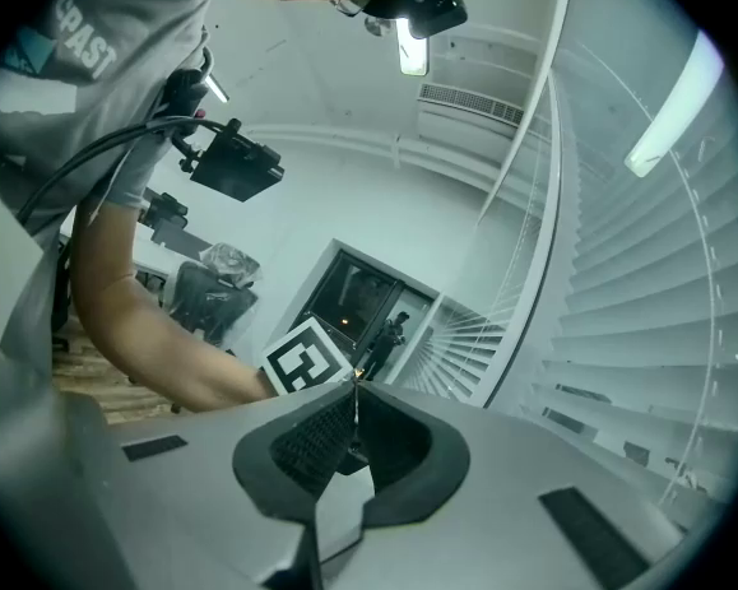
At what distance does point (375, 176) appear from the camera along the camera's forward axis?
6.955 ft

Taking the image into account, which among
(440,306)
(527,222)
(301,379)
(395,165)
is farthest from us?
(395,165)

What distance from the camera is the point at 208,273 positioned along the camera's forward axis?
2.879ft

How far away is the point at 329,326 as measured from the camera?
2104 millimetres

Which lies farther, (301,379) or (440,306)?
(440,306)

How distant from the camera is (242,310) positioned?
1149 mm

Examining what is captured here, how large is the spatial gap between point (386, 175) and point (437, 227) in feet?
3.083

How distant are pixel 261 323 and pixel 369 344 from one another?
119.9 centimetres

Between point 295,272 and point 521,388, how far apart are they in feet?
6.930

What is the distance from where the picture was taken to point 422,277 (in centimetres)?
176.2

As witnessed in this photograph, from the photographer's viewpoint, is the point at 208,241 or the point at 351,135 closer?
the point at 351,135

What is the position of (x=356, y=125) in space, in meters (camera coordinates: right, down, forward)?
(-0.148, -2.325, 2.104)

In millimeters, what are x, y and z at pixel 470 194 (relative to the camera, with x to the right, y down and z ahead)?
(1125, -1089, 1826)

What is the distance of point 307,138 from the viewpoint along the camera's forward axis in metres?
2.080

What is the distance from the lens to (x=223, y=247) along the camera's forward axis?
0.887 metres

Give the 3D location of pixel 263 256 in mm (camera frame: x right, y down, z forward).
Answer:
(-1291, -465, 2127)

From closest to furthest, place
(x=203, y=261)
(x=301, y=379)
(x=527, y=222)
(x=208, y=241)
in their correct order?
1. (x=301, y=379)
2. (x=527, y=222)
3. (x=203, y=261)
4. (x=208, y=241)

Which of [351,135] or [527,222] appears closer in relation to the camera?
[527,222]

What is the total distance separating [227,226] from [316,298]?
74.07 inches

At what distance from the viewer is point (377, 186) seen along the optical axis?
6.808 ft

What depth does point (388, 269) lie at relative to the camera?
6.417ft

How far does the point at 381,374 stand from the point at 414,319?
2.212 feet

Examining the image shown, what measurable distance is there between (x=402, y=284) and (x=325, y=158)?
211.1cm
